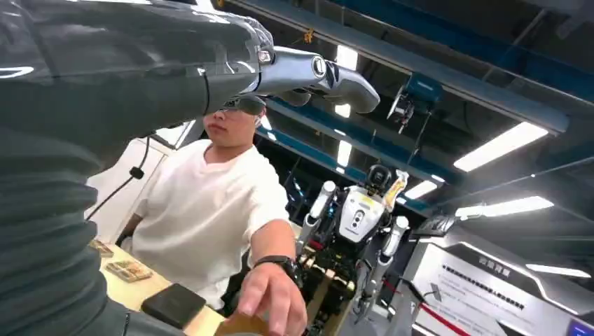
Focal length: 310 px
Q1. what depth is point x=377, y=276 at
Report lengths in feet. Leave out the unit.
A1. 7.0

Q2. Point x=371, y=285 and point x=100, y=242: which one is nearer to the camera?
A2. point x=100, y=242

Q3. Could you estimate how far point x=314, y=310 is from the camera? Report lengths in feet. Leave out the unit.
A3. 7.3

Q4. How long would a straight line from point x=371, y=285 to point x=100, y=242 be? Report lengths in feet. Leave out the unit.
A4. 6.1

